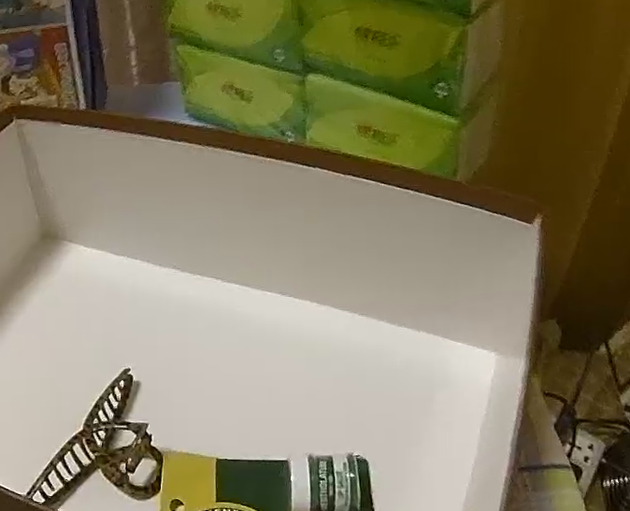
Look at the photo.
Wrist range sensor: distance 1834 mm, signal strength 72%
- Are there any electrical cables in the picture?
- Yes, at the lower right.
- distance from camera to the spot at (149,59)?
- About 1466 millimeters.
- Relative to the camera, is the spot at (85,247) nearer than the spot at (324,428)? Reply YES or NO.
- NO.
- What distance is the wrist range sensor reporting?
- 1834 mm
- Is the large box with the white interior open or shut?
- The box is open at the top.
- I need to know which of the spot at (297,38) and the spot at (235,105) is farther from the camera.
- The spot at (235,105).
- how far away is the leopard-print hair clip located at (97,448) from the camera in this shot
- About 350 millimeters.
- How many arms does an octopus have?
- An octopus has eight arms.
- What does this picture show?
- A white-lined box with a brown rim holds a patterned hair clip and a green and yellow item, with green packets stacked behind it and cables off to the right.
